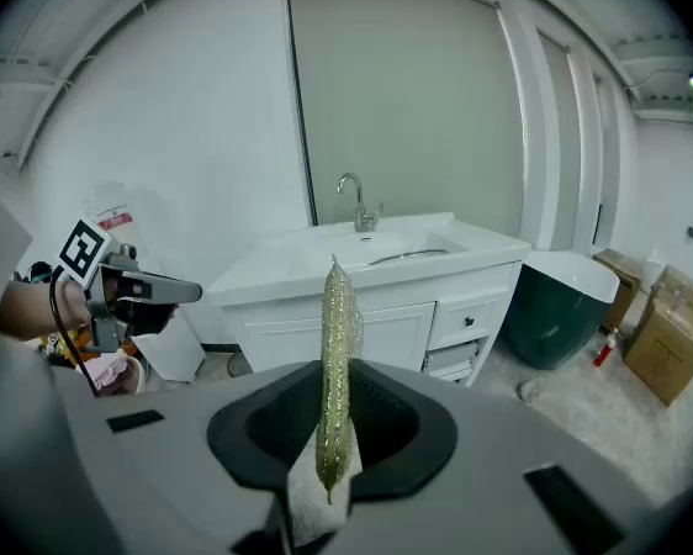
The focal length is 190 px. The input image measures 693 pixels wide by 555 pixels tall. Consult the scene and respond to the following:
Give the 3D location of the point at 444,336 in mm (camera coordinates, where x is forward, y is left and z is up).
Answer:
(610, -348, -209)

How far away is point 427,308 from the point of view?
545 millimetres

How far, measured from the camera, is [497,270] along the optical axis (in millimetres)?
509

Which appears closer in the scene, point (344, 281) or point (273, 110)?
point (344, 281)

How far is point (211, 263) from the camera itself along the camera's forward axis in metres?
0.91

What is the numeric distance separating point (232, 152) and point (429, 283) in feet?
3.25

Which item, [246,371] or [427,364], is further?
[246,371]

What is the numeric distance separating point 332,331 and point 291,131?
91.7 cm

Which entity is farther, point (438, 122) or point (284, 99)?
point (438, 122)

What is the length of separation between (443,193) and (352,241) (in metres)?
0.70

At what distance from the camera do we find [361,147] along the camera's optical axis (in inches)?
34.27

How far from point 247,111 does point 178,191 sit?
55.4 cm

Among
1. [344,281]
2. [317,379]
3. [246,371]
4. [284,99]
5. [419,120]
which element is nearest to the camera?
[317,379]

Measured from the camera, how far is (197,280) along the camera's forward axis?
94.7cm

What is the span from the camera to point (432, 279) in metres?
0.49

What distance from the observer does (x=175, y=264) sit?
0.89 metres

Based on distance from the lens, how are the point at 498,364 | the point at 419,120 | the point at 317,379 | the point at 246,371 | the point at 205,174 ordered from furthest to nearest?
the point at 246,371, the point at 498,364, the point at 419,120, the point at 205,174, the point at 317,379

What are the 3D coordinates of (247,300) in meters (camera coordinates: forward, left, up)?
(0.426, 0.247, -0.059)

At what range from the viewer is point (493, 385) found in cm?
85.0

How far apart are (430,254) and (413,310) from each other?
33.2 cm

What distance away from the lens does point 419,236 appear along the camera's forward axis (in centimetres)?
83.4

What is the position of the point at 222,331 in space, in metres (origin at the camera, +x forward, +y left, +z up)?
(1.148, 0.879, -0.392)

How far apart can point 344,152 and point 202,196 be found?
2.566 ft
